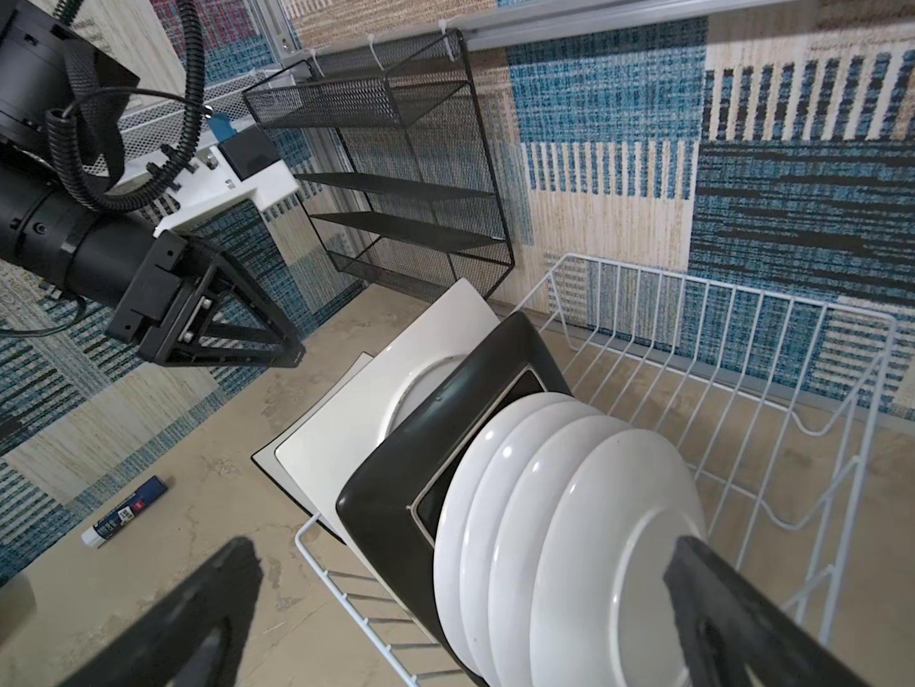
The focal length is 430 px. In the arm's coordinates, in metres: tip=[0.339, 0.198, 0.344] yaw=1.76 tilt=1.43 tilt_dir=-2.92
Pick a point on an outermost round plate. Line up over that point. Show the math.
Outermost round plate: at (586, 527)
Going straight down, the gripper lands: below the picture
Gap right in the picture ~ 0.040 m
Gap up in the picture ~ 0.091 m
Picture right, in the arm's axes = (cos(yaw), sin(yaw)) = (cos(1.76), sin(1.76)) = (-0.188, 0.982)
Picture up, in the arm's axes = (-sin(yaw), cos(yaw)) = (-0.982, -0.188)
Move = gap right * picture right + gap up * picture up = 0.040 * (-0.188, 0.982) + 0.091 * (-0.982, -0.188) = (-0.097, 0.022) m
Goal = tip + move = (0.339, 0.198) + (-0.097, 0.022) = (0.242, 0.220) m
Distance to move = sqrt((-0.097)**2 + 0.022**2) = 0.099 m
Lined up to begin with (within 0.02 m)? 0.099 >= 0.02, so no
